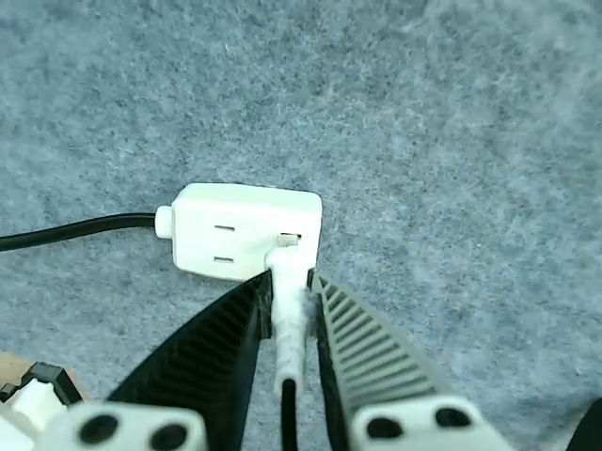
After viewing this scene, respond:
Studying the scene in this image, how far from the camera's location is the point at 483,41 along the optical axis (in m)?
0.11

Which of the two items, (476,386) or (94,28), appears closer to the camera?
(94,28)

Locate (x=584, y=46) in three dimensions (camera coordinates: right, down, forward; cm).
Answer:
(7.0, -4.4, 10.4)

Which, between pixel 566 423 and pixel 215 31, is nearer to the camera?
pixel 215 31

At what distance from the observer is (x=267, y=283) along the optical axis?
125 millimetres

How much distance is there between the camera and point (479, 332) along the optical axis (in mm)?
150

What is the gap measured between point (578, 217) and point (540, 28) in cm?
5.5

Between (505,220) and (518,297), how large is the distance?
0.03 metres

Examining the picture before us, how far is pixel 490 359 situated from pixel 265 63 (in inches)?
5.07

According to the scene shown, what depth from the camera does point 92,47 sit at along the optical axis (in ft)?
0.40

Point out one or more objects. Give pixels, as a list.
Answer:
- outlet socket [236,226]

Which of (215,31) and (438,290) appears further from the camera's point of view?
(438,290)

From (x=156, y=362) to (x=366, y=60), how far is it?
0.295ft

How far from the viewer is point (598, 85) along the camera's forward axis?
0.11 meters

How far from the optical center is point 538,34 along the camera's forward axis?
0.10 m

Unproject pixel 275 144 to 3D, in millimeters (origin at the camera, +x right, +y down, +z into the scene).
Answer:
(-8, -25, 128)

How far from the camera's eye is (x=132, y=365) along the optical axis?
7.45 inches

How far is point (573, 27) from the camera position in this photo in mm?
103
